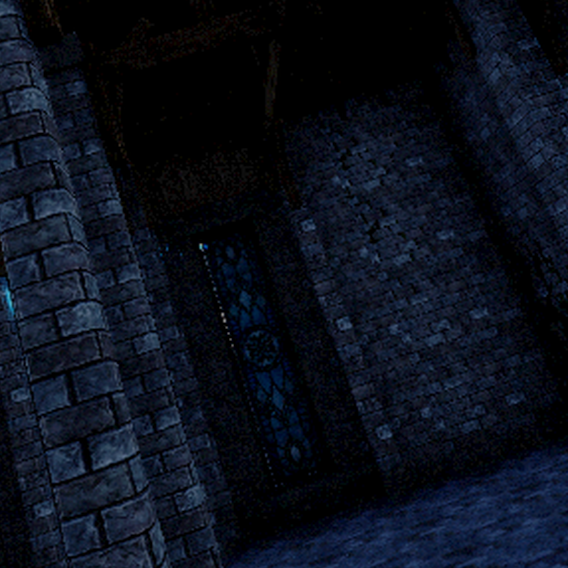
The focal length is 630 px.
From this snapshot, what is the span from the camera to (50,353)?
13.2 ft

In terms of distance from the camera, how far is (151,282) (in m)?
11.9

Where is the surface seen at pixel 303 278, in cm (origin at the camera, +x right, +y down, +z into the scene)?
(31, -21, 1238)

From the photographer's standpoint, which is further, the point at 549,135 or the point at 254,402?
the point at 254,402

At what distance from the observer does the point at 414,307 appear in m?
12.2

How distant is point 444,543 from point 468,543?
355mm

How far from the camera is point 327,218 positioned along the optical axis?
12.4 meters

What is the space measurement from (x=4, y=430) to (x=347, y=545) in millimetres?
6276

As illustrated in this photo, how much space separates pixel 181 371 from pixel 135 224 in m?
2.88

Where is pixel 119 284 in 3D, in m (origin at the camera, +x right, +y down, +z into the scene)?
(-1.90, -0.04, 7.15)

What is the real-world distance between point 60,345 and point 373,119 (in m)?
9.98

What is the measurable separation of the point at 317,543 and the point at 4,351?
20.6ft

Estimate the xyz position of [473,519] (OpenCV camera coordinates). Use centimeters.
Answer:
(241, 297, 921)

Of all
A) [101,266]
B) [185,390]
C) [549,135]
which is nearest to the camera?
[101,266]

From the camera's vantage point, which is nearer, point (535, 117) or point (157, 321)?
point (535, 117)

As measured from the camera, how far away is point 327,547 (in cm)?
1005

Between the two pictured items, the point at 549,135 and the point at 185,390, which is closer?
the point at 549,135

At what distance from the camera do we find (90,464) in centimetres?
396

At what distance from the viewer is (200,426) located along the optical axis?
11.6m

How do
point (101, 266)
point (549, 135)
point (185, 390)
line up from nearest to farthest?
point (101, 266)
point (549, 135)
point (185, 390)

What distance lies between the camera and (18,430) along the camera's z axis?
448 inches

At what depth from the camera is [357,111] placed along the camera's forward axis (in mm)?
12703

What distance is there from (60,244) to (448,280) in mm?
9385
